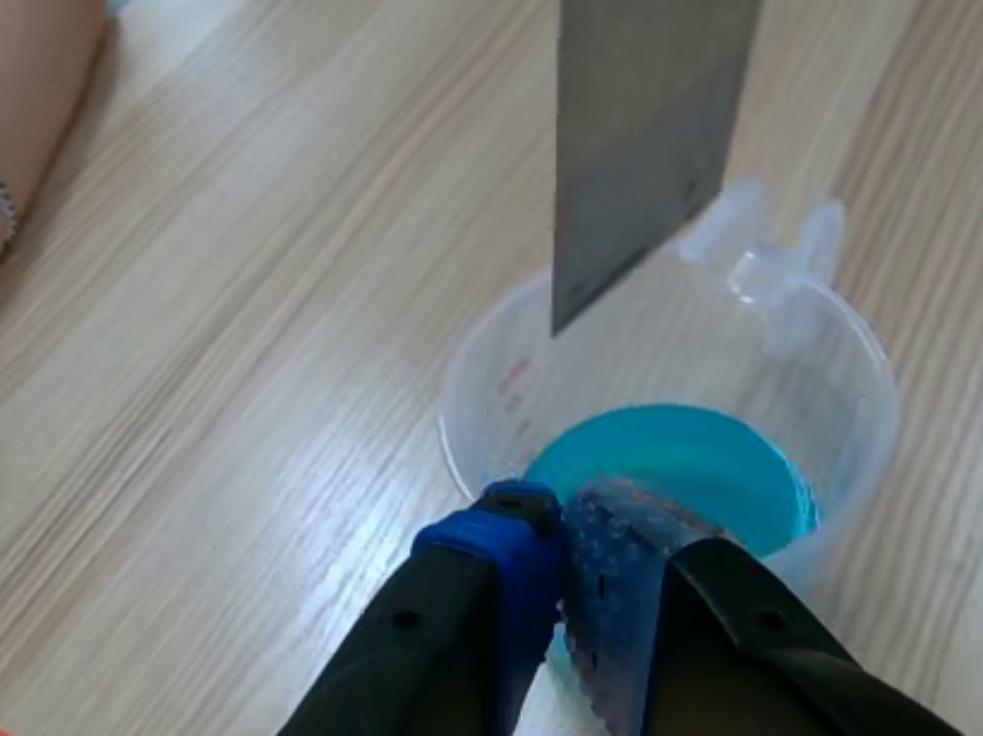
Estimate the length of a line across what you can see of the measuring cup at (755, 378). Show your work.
Real size ≈ 9.1 cm
Edge pixels: (496, 306), (898, 418)
Size in pixels = √((898 - 496)² + (418 - 306)²) = 417 px
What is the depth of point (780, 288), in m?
0.21
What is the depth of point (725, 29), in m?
0.13
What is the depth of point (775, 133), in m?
0.37
